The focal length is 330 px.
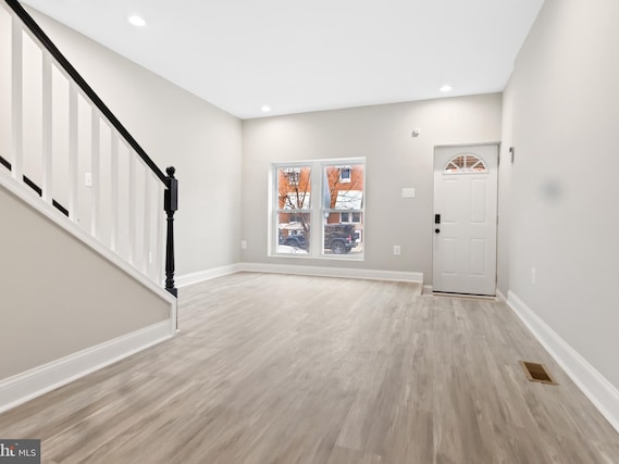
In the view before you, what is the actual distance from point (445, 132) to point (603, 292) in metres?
3.52

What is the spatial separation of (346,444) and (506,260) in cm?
344

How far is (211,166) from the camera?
5.13m

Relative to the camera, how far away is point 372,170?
5.14 m

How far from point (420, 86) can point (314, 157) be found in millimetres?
1909

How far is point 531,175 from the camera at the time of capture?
2989 mm

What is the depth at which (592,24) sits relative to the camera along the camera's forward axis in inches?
74.6

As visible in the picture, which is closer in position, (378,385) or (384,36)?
(378,385)

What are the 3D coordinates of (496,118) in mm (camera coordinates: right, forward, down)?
(2591, 4516, -1567)

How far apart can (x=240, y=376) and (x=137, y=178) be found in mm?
2877

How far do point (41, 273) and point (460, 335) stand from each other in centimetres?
289

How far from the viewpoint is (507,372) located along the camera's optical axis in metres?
2.05

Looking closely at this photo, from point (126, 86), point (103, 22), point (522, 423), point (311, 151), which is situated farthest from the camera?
point (311, 151)

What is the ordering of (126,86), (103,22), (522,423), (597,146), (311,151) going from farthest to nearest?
(311,151) > (126,86) > (103,22) > (597,146) > (522,423)

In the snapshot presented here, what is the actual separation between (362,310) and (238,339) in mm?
1419

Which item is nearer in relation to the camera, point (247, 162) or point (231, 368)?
point (231, 368)

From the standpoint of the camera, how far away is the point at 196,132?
4.80 meters

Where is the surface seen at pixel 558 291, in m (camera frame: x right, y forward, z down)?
(1.75, 2.29, 0.42)

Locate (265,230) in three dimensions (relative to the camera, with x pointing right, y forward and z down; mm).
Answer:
(-762, 5775, -21)

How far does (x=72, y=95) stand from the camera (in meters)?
1.87

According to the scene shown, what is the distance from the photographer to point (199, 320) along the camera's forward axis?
3.03m

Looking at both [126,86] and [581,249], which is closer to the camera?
[581,249]

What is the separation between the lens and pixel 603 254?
5.61 ft
